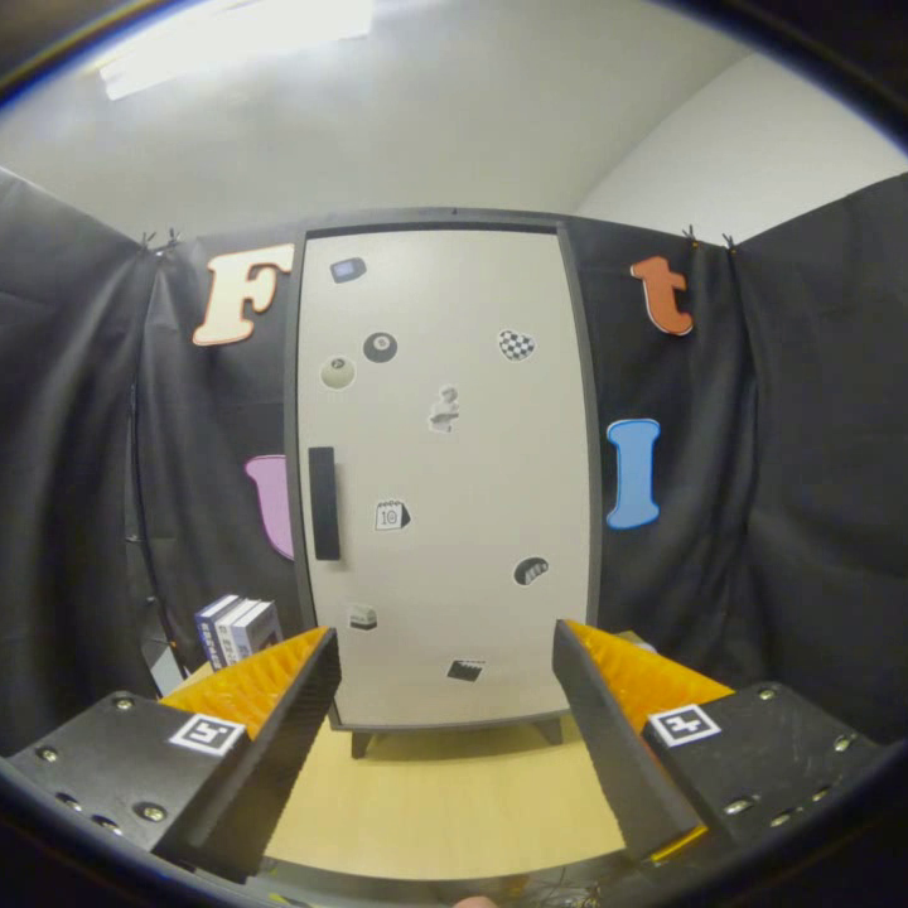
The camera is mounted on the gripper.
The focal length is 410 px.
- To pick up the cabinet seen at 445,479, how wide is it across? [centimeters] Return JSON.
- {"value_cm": 37.1}
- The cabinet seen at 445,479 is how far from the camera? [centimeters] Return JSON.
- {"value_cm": 50.2}
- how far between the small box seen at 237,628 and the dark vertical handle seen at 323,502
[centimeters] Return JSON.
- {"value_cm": 42.9}
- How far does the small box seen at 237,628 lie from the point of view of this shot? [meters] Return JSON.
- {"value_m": 0.655}
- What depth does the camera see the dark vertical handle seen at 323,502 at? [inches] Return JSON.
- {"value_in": 18.7}
